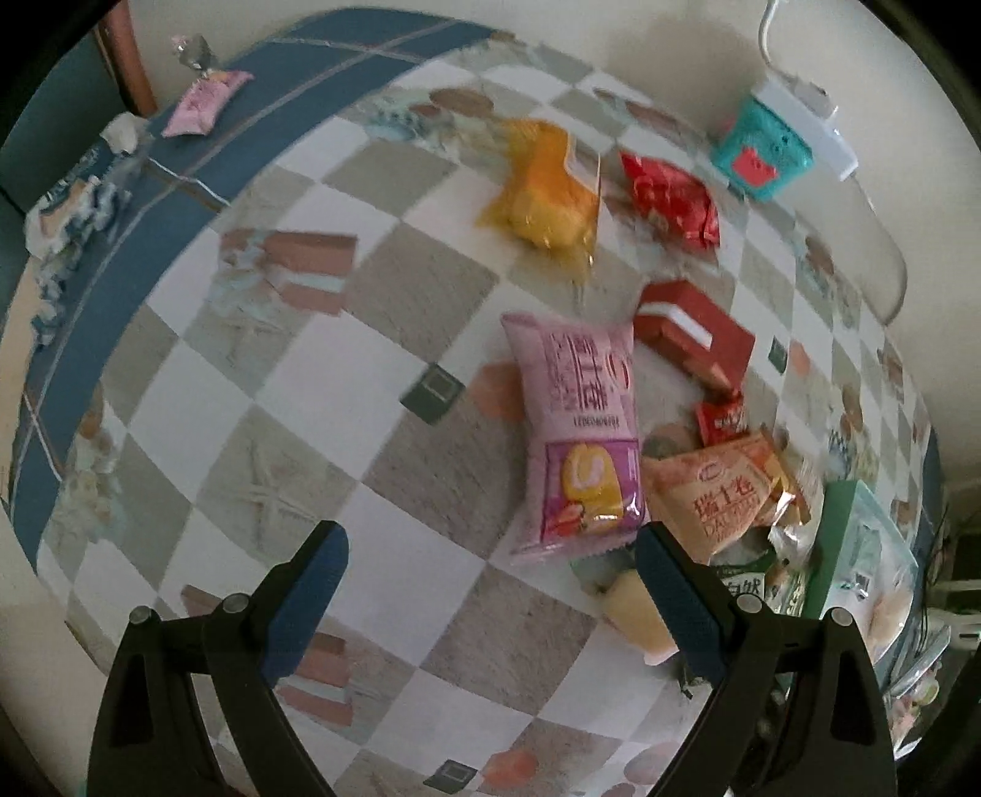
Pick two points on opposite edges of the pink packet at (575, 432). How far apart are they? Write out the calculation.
Physical span ≈ 4.4 cm
Opposite edges: (528, 435), (637, 429)
Span in pixels = √((637 − 528)² + (435 − 429)²) = 109 px
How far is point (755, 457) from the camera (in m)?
0.156
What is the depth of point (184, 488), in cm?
13.7
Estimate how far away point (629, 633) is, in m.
0.140
